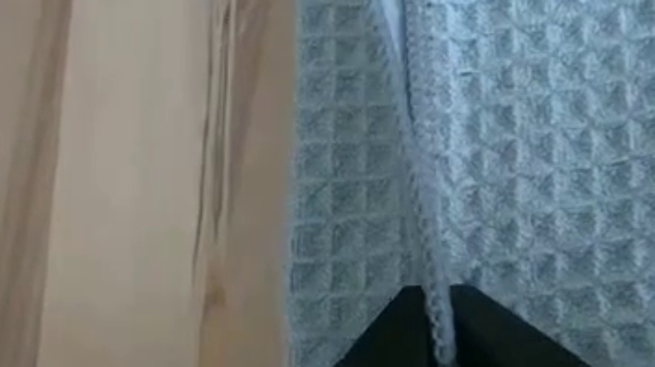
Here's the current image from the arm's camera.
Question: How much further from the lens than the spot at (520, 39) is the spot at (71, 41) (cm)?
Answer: 3.8 cm

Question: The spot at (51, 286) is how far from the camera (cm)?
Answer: 14.2 cm

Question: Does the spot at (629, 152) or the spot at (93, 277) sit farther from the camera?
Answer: the spot at (93, 277)

